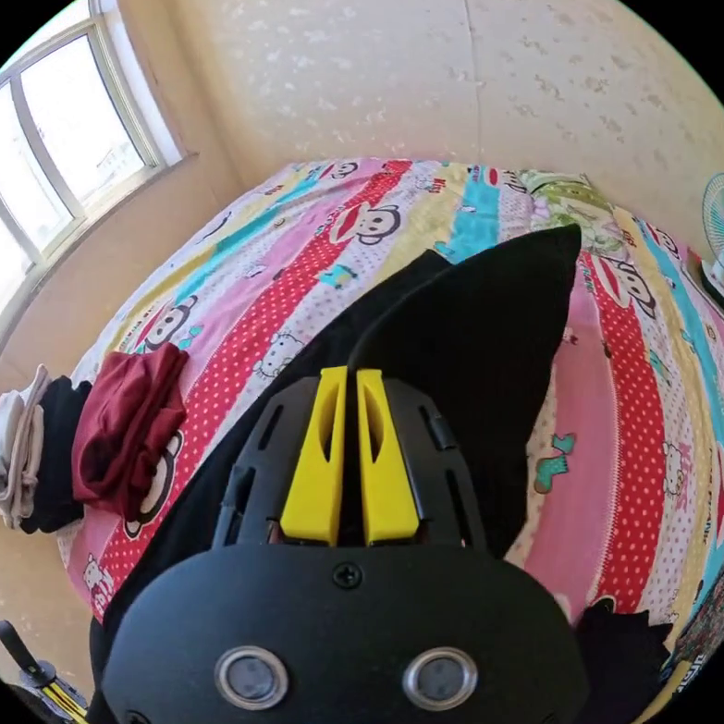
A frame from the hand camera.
Query: Tell me the distance between the spot at (555, 198) and the spot at (304, 249). Measure in cm. Number only.
Result: 84.2
Query: Tell me the distance between the spot at (150, 437) and the spot at (553, 541). Measure in cm. Number only.
Result: 71.0
Query: Tell me the distance between the spot at (276, 554) and the spot at (192, 426). Measure in cm. Number only.
Result: 49.5
Query: The spot at (276, 554) and the spot at (192, 426): how much farther off is the second one in cm? Number only.
Result: 38.1
Query: Find which of the spot at (304, 249) and the spot at (150, 437) lies farther from the camera.
Result: spot at (304, 249)
Query: Looking at this photo, is the spot at (555, 198) or the spot at (204, 184) farther from where the picture was taken?
Result: spot at (204, 184)
Query: Compute the depth of the spot at (553, 541) in camera coordinates. Measure in cm. Number only.
Result: 24.9
